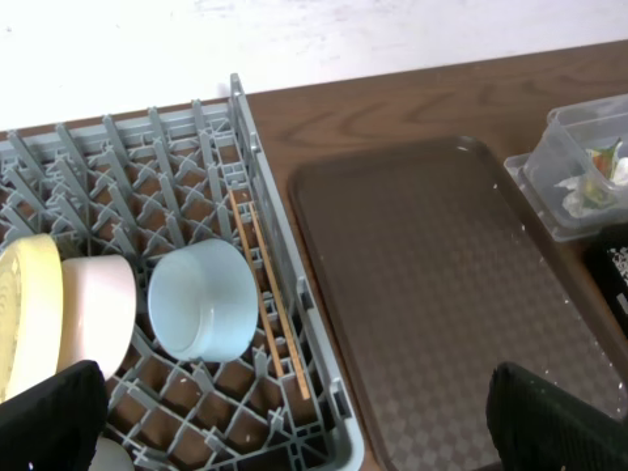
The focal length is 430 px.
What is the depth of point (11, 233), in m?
0.495
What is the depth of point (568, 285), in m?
0.505
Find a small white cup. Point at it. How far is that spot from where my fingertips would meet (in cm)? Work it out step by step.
Where the fingertips would meet: at (286, 386), depth ≈ 9.5 cm
Small white cup: at (202, 285), depth ≈ 36.4 cm
Forward = object depth - fingertip depth = 36.4 - 9.5 = 26.9 cm
Right of the fingertips ≈ -7.5 cm
Down from the fingertips ≈ 0.9 cm
Straight-line distance = sqrt(forward^2 + right^2 + down^2) = sqrt(26.9^2 + (-7.5)^2 + 0.9^2) = 27.9 cm
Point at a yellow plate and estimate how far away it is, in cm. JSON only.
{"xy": [21, 312], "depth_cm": 29.9}
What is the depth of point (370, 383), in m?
0.438
